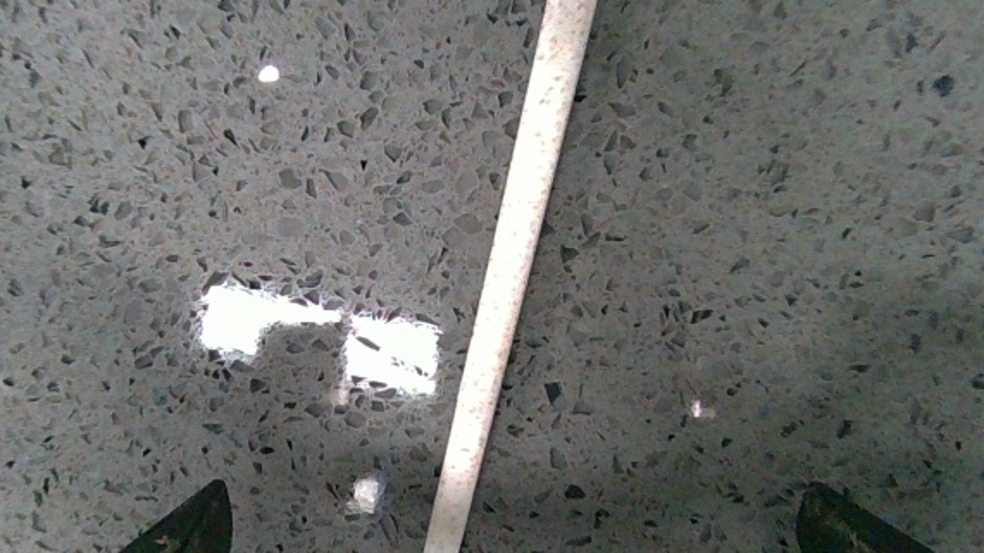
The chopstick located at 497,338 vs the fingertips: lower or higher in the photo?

higher

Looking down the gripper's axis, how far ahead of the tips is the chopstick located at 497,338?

15 mm

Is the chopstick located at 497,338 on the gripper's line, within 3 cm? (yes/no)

yes

